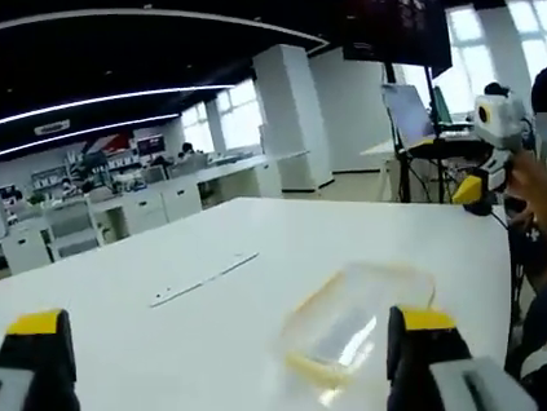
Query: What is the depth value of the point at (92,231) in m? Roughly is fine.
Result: 1.9
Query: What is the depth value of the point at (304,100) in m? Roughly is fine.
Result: 4.4
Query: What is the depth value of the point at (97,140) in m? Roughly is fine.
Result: 5.3
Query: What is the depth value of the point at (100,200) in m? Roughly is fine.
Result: 2.6
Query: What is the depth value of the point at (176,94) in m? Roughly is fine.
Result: 5.5
